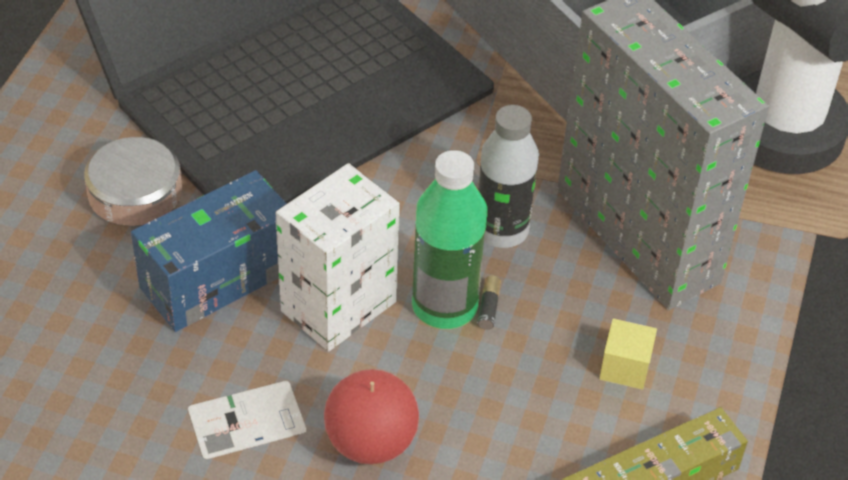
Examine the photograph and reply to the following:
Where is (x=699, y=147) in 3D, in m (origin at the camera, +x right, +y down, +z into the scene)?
(0.216, -0.072, 1.286)

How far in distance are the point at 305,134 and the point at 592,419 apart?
399 millimetres

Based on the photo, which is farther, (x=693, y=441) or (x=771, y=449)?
(x=771, y=449)

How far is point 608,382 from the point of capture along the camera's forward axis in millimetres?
1379

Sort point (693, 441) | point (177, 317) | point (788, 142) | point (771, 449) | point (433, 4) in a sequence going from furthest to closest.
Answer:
point (771, 449) → point (433, 4) → point (788, 142) → point (177, 317) → point (693, 441)

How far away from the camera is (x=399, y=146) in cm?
155.2

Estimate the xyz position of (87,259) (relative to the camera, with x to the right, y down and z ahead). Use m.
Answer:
(-0.297, 0.017, 1.448)

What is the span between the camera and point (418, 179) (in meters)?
1.525

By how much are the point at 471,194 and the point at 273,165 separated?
27.0 cm

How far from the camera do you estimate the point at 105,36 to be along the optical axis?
5.070 ft

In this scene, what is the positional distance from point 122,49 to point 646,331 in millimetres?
570

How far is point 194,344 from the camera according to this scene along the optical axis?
4.560ft

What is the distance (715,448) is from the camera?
4.225 feet

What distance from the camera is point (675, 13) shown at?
1.686 metres

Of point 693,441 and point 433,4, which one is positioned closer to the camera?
point 693,441

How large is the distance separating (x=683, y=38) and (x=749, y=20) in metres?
0.227

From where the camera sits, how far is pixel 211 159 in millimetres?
1516
